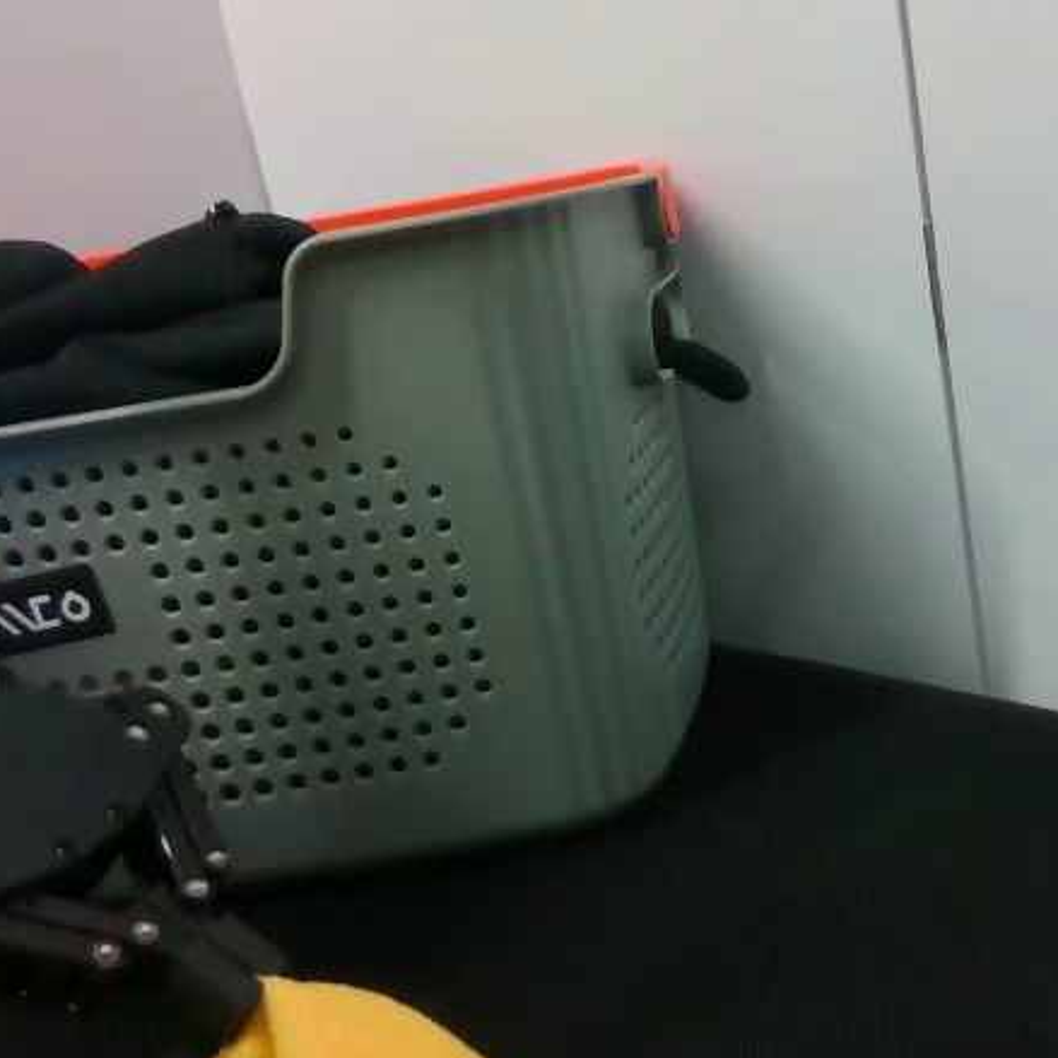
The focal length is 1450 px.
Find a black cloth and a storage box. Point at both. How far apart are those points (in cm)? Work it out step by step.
Black cloth: pixel (95, 304), depth ≈ 41.9 cm
Storage box: pixel (432, 603), depth ≈ 42.3 cm
Gap across the image ≈ 12.7 cm
Depth gap = 42.3 − 41.9 = 0.4 cm
Straight-line distance = √(gap across the image² + depth gap²) = √(12.7² + 0.4²) = 12.7 cm
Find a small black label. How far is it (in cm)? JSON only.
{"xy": [25, 618], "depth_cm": 42.2}
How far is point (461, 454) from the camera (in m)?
0.408
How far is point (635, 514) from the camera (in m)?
0.453
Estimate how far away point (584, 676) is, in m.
0.439
